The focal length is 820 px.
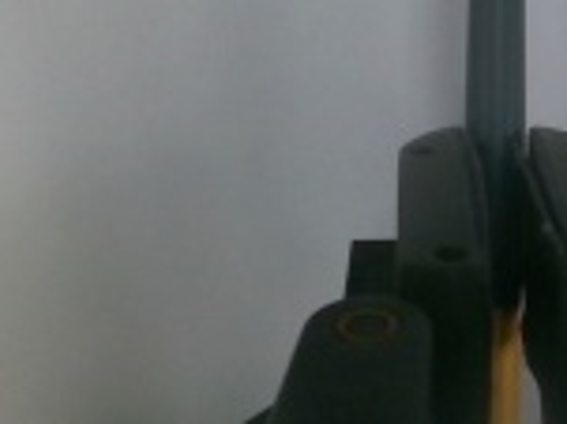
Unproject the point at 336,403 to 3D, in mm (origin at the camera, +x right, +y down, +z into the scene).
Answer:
(4, 14, 62)

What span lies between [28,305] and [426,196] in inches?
3.61

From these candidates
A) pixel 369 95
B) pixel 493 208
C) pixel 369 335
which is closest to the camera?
pixel 369 335

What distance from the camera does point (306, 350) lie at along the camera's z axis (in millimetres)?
68

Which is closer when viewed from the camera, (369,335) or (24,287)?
(369,335)

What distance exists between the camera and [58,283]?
15.2cm

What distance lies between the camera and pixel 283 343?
141mm

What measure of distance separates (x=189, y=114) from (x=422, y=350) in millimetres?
90

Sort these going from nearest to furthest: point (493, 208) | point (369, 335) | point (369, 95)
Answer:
point (369, 335)
point (493, 208)
point (369, 95)

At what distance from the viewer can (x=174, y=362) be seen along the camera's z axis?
146 mm

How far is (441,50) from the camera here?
0.136 metres

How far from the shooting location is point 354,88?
13.9cm

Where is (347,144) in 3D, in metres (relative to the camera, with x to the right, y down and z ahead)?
(0.011, -0.012, 0.140)

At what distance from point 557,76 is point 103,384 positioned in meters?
0.093

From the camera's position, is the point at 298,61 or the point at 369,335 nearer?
the point at 369,335

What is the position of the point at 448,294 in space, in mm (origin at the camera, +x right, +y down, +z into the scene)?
(15, 8, 74)

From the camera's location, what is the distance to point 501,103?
0.090 meters

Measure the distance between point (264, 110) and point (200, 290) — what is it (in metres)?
0.033

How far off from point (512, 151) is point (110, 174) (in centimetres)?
8.1

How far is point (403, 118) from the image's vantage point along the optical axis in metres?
0.137

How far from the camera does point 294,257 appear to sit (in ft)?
0.463
